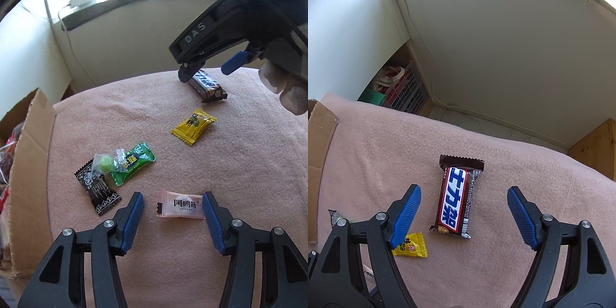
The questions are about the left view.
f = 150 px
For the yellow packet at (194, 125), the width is 2.3 centimeters.
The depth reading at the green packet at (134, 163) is 13.5 centimeters.
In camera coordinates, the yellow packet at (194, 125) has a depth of 15.2 centimeters.
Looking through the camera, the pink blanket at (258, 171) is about 13.3 centimeters away.
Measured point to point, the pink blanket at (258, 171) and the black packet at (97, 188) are 16.1 centimeters apart.
